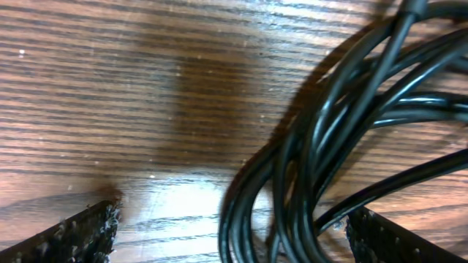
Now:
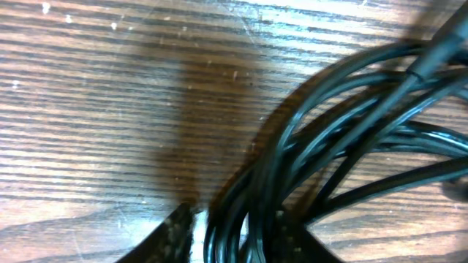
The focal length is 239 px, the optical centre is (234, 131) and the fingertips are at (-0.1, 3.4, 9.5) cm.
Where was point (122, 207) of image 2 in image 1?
[130, 181]
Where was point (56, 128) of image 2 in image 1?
[64, 100]
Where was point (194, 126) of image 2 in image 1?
[203, 97]
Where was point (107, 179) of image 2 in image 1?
[115, 153]
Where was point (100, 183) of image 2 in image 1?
[108, 157]
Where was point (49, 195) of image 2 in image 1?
[57, 169]
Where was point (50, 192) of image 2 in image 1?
[57, 166]
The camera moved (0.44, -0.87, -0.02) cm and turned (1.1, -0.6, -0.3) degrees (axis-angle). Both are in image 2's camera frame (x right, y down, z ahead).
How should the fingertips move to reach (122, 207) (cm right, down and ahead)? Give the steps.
Same point in image 1: (130, 181)
Lens distortion: small
Corrected for the turn = (130, 181) rotated by (-1.1, 0.6, 0.3) degrees = (132, 185)
Shift in y = 185 - 207 = -22 px
Pixels from centre = 185 - 131 = 54 px
Depth = (focal length * move down - pixels from centre * move ahead) / shift = (239 * (-0.87) - 54 * (-0.02)) / (-22) = (-207.93 - (-1.08)) / (-22) = -206.85 / (-22) = 9.4 cm
Right of the camera = (x - centre x) * depth / focal length = (122 - 234) * 9.4 / 239 = -4.4 cm
Down from the camera = (y - centre y) * depth / focal length = (207 - 131) * 9.4 / 239 = 3.0 cm
Offset = (right, down, depth) - fingertips = (-4.4, 3.0, 9.4) - (-0.1, 3.4, 9.5) = (-4.3, -0.4, -0.1) cm
Between the fingers? maybe
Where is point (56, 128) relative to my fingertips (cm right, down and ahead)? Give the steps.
Same point in image 1: (64, 100)
Lens distortion: small
Corrected for the turn = (64, 100) rotated by (-1.1, 0.6, 0.3) degrees = (68, 104)
Shift in y = 104 - 128 = -24 px
Pixels from centre = 104 - 131 = -27 px
Depth = (focal length * move down - pixels from centre * move ahead) / shift = (239 * (-0.87) - (-27) * (-0.02)) / (-24) = (-207.93 - 0.54) / (-24) = -208.47 / (-24) = 8.7 cm
Right of the camera = (x - centre x) * depth / focal length = (56 - 234) * 8.7 / 239 = -6.5 cm
Down from the camera = (y - centre y) * depth / focal length = (128 - 131) * 8.7 / 239 = -0.1 cm
Offset = (right, down, depth) - fingertips = (-6.5, -0.1, 8.7) - (-0.1, 3.4, 9.5) = (-6.4, -3.5, -0.8) cm
Between the fingers? no
